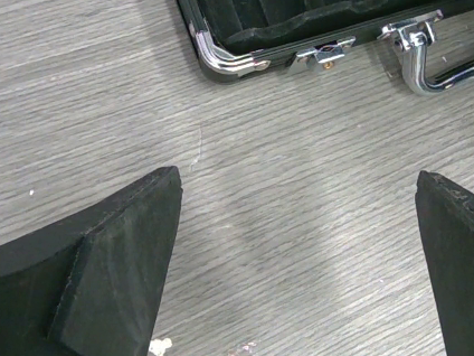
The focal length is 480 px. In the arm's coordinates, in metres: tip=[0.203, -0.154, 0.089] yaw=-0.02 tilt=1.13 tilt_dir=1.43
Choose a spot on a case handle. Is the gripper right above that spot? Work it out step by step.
Case handle: pixel (411, 33)
Where the gripper would land: (255, 200)
Gap right in the image ~ 0.066 m
Gap up in the image ~ 0.075 m
Image right, in the arm's axes = (cos(yaw), sin(yaw)) = (cos(-0.02), sin(-0.02)) = (1.000, -0.020)
Image up, in the arm's axes = (-sin(yaw), cos(yaw)) = (0.020, 1.000)
Move = gap right * image right + gap up * image up = 0.066 * (1.000, -0.020) + 0.075 * (0.020, 1.000) = (0.068, 0.074) m
New position = tip + move = (0.203, -0.154) + (0.068, 0.074) = (0.271, -0.080) m
Distance to move = sqrt(0.068**2 + 0.074**2) = 0.100 m
Lined up (within 0.02 m)? 0.100 >= 0.02, so no
